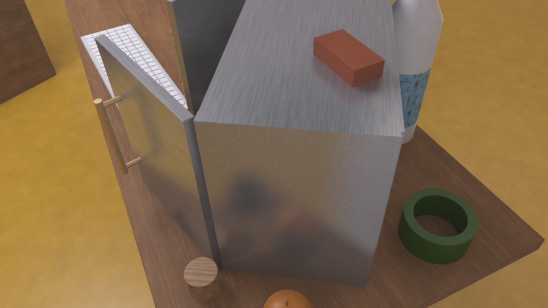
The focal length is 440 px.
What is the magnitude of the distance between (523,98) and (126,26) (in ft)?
5.679

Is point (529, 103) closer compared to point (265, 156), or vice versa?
point (265, 156)

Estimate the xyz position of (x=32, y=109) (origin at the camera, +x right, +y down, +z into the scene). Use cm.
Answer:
(-110.8, -20.6, 201.4)

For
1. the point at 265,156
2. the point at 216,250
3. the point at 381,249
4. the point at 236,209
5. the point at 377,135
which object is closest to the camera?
the point at 377,135

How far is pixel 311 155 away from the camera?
449 millimetres

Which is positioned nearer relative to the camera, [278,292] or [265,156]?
[265,156]

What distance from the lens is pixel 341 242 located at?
0.547m

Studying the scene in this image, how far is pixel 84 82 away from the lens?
84.91 inches

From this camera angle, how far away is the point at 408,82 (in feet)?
2.353

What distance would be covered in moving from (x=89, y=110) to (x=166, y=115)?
5.541 feet

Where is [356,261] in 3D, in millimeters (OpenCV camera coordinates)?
(108, 139, 570)

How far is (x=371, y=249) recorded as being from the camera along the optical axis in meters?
0.547

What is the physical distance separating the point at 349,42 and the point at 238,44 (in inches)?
5.44

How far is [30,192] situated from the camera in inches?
64.84

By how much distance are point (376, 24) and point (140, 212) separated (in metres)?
0.462

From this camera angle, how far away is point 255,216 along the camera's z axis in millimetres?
535

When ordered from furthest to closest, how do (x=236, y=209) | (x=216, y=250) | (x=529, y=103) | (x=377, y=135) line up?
(x=529, y=103) > (x=216, y=250) > (x=236, y=209) > (x=377, y=135)

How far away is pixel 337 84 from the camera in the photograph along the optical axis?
480 millimetres

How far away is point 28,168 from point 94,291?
0.683 metres

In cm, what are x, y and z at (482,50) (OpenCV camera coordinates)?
(108.3, -53.9, 228.0)

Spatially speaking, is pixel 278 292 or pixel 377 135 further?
pixel 278 292

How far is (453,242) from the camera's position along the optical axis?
1.978 feet

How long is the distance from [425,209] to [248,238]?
296mm
